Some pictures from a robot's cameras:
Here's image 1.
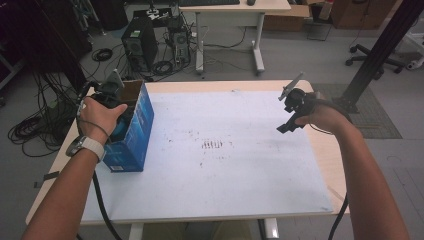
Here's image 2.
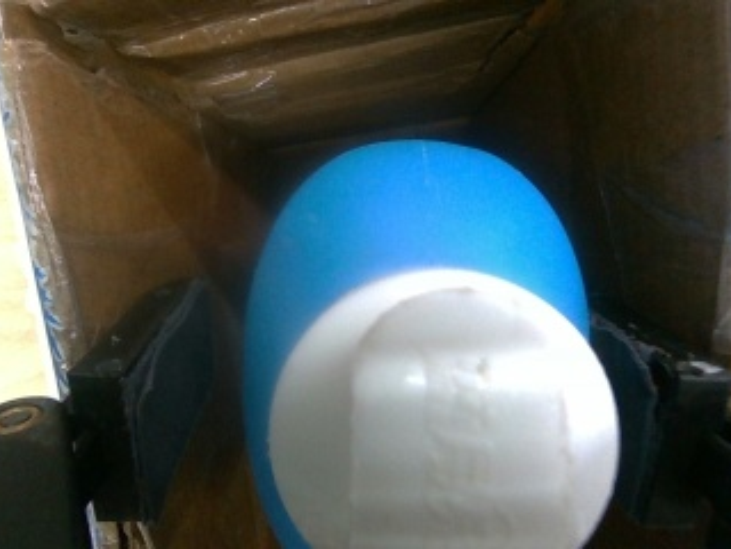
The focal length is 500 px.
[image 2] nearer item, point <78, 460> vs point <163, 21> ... point <78, 460>
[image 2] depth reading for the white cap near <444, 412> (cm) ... 5.6
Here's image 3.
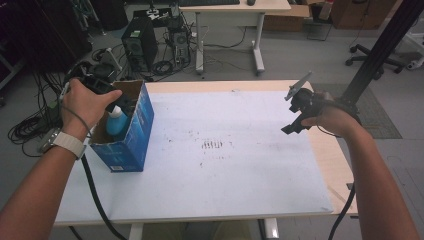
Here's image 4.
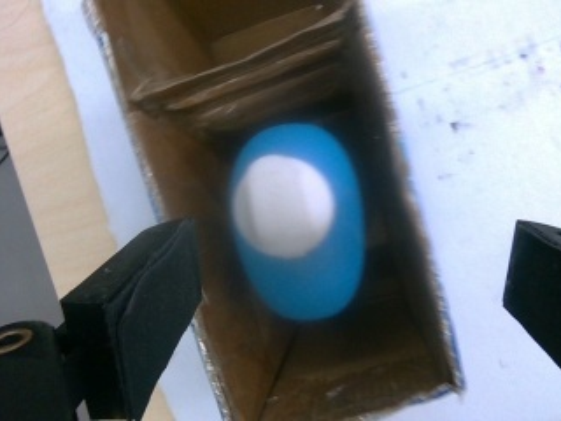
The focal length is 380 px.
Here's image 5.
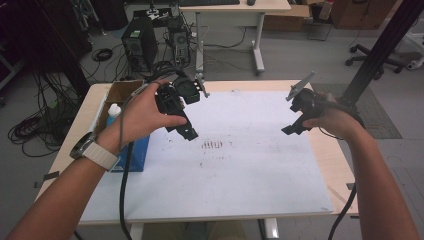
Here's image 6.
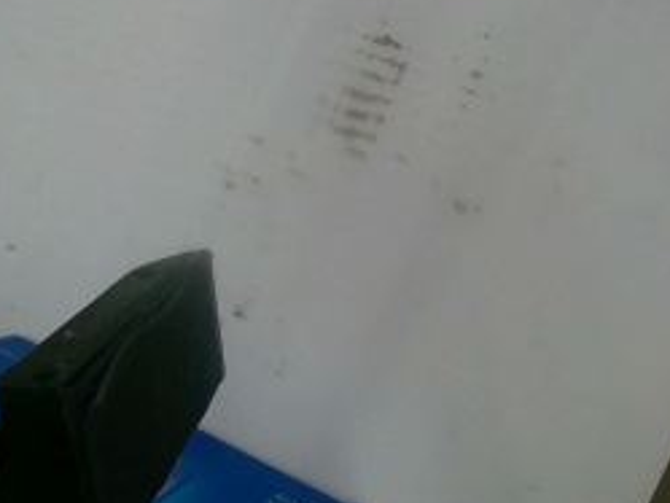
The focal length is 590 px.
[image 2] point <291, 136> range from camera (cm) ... 18.8
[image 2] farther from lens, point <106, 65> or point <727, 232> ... point <106, 65>
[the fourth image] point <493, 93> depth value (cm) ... 28.7
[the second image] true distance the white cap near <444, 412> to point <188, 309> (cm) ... 5.0
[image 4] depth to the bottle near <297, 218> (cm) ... 12.2
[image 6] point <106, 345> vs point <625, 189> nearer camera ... point <106, 345>
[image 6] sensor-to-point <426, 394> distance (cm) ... 33.3
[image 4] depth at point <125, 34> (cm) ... 17.9
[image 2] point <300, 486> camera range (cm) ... 6.0
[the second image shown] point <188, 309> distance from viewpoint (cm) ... 8.5
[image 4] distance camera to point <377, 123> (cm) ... 16.5
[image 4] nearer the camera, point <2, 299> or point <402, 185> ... point <402, 185>
